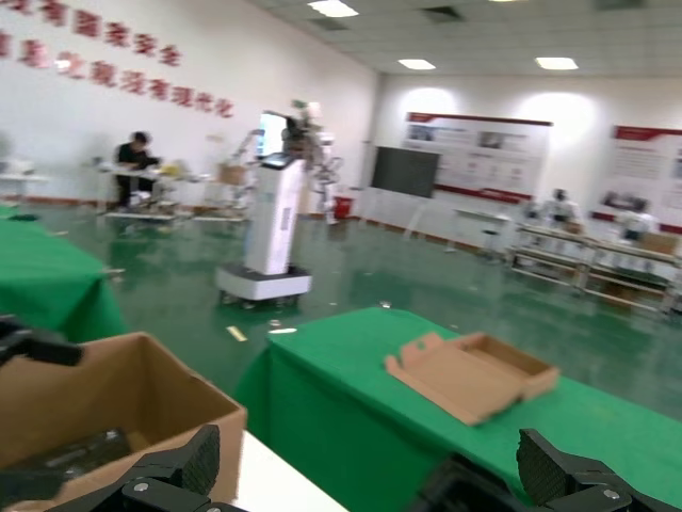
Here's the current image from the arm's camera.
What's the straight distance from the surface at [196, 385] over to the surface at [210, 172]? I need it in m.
roughly 7.165 m

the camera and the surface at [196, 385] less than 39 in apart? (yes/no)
yes

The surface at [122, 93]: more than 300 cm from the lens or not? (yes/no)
yes

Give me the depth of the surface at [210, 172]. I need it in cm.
roughly 717.0 cm

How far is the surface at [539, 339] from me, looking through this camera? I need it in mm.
roughly 3839 mm

